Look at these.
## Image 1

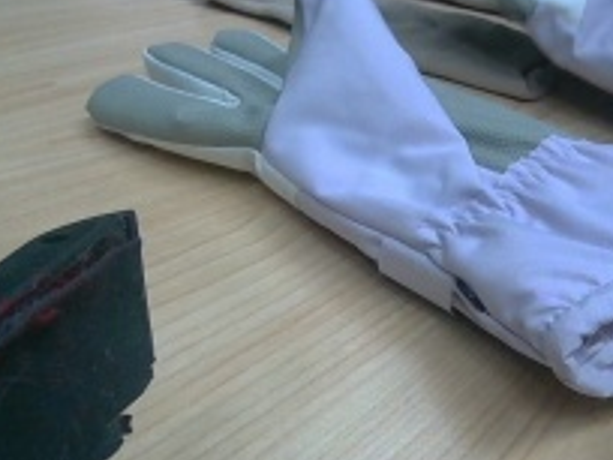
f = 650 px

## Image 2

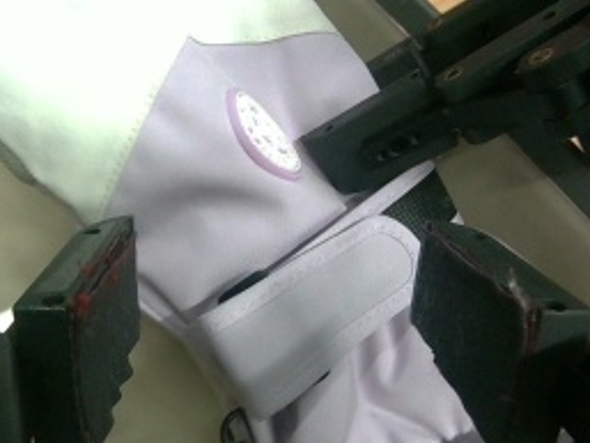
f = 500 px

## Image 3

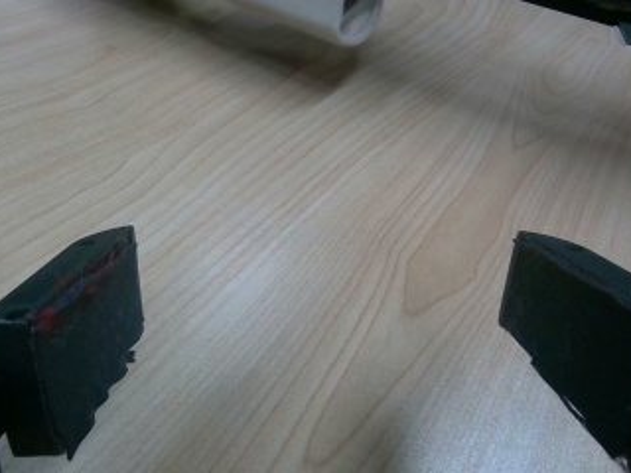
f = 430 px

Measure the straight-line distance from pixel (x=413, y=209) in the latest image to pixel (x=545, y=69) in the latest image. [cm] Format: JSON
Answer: {"value_cm": 18.7}
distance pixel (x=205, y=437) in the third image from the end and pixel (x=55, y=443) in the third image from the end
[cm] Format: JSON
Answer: {"value_cm": 8.7}
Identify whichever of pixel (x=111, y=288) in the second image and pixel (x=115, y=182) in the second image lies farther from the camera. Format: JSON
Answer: {"value": "pixel (x=115, y=182) in the second image"}
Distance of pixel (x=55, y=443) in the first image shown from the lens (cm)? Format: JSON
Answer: {"value_cm": 7.5}
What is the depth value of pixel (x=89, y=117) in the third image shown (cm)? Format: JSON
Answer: {"value_cm": 19.8}
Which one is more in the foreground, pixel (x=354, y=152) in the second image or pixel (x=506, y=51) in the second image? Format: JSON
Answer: {"value": "pixel (x=506, y=51) in the second image"}
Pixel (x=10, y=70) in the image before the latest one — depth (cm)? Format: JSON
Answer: {"value_cm": 11.4}
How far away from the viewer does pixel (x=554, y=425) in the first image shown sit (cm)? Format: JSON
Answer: {"value_cm": 15.6}
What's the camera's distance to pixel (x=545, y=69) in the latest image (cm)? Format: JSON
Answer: {"value_cm": 29.5}
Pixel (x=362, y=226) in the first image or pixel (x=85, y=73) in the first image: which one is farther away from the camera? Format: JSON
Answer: {"value": "pixel (x=85, y=73) in the first image"}
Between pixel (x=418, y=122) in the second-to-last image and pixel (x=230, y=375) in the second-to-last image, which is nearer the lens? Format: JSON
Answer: {"value": "pixel (x=230, y=375) in the second-to-last image"}
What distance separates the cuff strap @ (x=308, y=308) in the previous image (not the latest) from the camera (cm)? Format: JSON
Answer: {"value_cm": 12.8}
